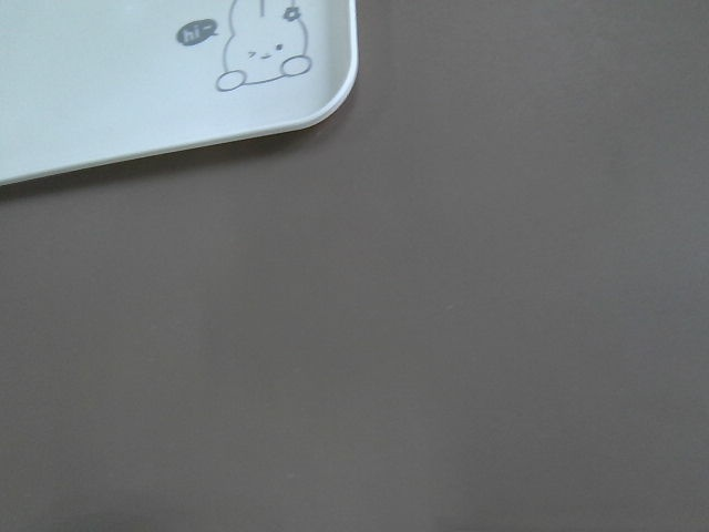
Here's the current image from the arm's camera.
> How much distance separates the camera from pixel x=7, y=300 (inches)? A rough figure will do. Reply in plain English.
The camera is 13 in from pixel x=7, y=300.
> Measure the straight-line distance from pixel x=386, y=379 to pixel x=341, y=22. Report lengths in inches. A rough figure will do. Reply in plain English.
Looks like 8 in.
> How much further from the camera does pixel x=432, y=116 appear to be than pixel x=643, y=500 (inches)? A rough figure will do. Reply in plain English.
2 in.
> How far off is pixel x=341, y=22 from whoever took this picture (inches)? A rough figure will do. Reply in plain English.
Its depth is about 11 in.
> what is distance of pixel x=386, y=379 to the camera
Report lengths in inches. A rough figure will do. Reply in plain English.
Maybe 10 in.
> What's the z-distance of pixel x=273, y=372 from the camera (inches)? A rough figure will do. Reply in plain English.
Close to 11 in.
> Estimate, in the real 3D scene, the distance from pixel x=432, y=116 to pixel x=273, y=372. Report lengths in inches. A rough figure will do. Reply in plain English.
~6 in
